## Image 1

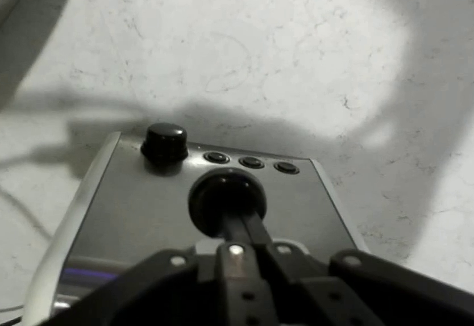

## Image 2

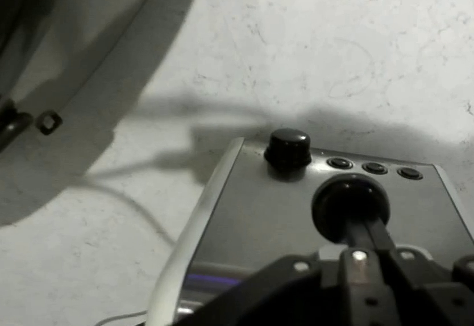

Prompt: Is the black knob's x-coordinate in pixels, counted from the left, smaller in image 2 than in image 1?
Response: no

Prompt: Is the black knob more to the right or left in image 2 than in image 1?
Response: right

